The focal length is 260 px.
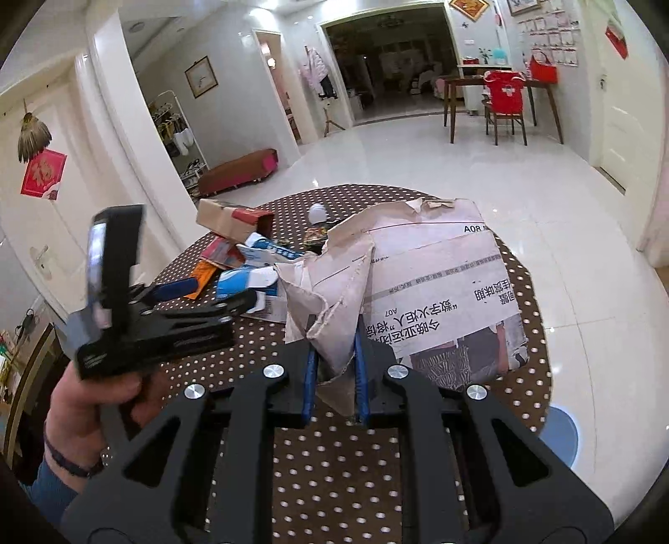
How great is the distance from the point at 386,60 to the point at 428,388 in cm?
566.6

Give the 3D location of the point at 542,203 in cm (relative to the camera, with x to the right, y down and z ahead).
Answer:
(140.3, -38.1, 129.4)

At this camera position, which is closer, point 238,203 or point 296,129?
point 238,203

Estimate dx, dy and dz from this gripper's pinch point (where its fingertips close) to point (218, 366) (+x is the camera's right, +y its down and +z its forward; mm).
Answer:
(-107, 61, 75)

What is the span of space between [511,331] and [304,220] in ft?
1.016

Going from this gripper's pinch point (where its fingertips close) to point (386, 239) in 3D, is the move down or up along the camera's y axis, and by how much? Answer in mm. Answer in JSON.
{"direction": "up", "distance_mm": 47}

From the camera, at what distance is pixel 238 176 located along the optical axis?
3.144 m

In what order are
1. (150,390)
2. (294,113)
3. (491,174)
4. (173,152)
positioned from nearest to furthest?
(150,390), (491,174), (173,152), (294,113)

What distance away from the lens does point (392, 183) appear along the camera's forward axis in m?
2.017

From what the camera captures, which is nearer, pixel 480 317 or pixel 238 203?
pixel 480 317

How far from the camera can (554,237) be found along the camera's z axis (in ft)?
3.459

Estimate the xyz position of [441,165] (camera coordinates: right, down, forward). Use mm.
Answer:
(948, -837, 2054)

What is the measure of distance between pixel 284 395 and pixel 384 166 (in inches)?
98.64

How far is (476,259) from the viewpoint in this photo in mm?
118

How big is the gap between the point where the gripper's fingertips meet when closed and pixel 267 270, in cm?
10.0

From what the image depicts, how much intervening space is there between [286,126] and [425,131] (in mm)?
1887

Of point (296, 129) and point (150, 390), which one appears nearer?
point (150, 390)

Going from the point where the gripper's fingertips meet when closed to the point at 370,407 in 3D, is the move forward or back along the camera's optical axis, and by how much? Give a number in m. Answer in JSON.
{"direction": "back", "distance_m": 0.063}

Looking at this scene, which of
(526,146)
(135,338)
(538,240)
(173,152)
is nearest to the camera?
(135,338)

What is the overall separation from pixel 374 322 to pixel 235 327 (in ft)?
0.561

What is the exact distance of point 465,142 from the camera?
2.379 metres

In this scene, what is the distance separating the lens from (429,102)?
409.9cm

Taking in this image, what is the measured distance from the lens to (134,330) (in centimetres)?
10.9

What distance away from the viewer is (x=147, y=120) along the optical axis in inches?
49.56

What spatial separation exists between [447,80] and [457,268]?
3.210m

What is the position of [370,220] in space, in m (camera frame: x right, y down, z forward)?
(0.020, -0.022, 0.140)

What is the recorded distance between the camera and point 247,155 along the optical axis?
3143 millimetres
